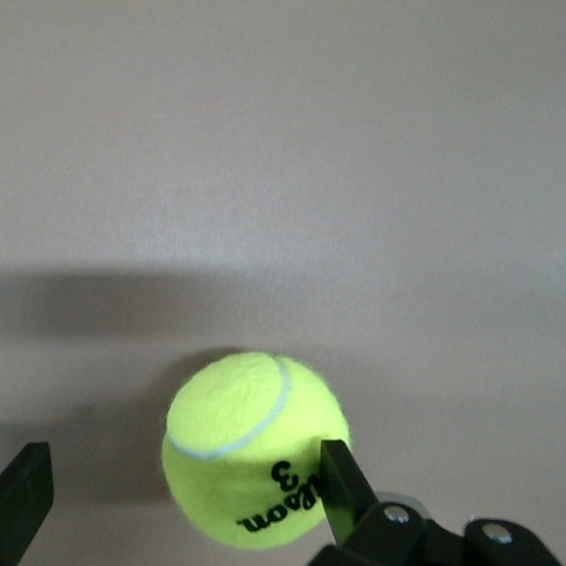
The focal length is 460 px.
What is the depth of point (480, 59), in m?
0.211
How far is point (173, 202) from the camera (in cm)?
19.9
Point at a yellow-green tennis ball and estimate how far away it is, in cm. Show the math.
Location: (249, 423)
Edges: (220, 541), (282, 357)
Size in pixels = sqrt((282 - 220)^2 + (541 - 357)^2) = 194 px
Actual size ≈ 6.8 cm
Depth = focal length * actual size / size in pixels = 460 * 6.8 / 194 = 16.1 cm
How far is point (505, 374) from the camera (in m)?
0.210
